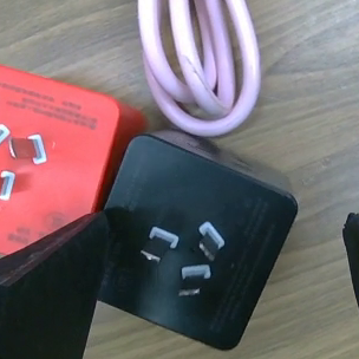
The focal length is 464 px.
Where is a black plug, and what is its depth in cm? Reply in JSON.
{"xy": [199, 255], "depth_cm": 14.5}
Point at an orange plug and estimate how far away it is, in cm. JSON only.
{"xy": [11, 165], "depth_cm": 14.3}
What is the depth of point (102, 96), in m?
0.143
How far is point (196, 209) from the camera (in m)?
0.144
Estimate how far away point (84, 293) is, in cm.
13.0
